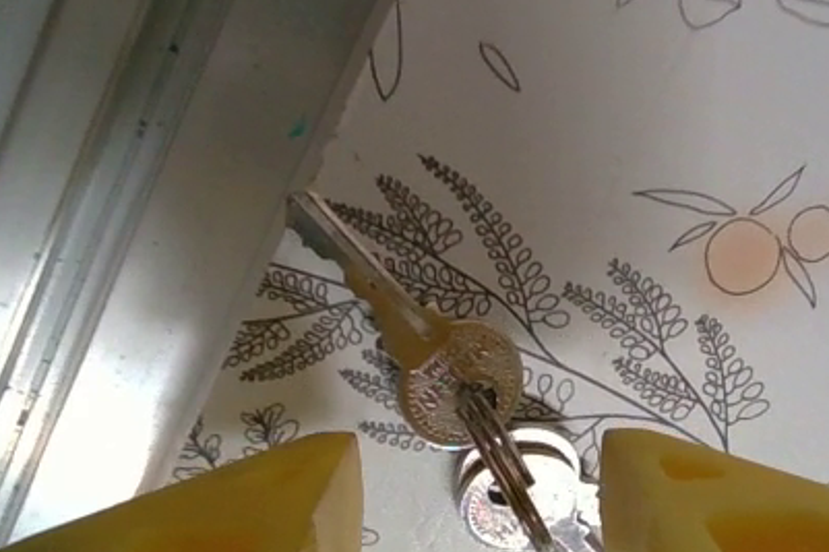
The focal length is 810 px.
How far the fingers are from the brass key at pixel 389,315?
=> Around 2.1 centimeters
